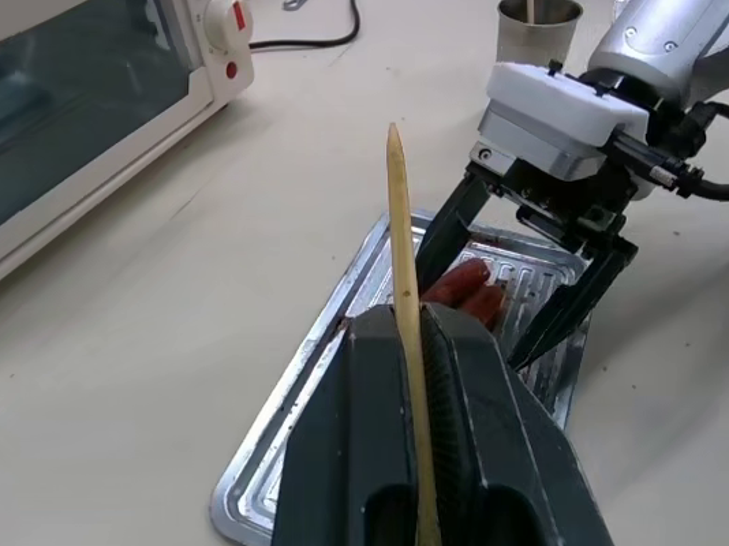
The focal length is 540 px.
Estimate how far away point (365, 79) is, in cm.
49.4
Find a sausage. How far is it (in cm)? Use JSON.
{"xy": [468, 276], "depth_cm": 30.8}
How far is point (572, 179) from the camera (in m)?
0.212
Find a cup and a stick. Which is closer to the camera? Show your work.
Cup: pixel (535, 44), depth ≈ 40.8 cm
Stick: pixel (429, 545), depth ≈ 6.9 cm
Compare the depths: 6.9 < 40.8
Closer to the camera: stick
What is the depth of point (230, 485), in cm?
24.3
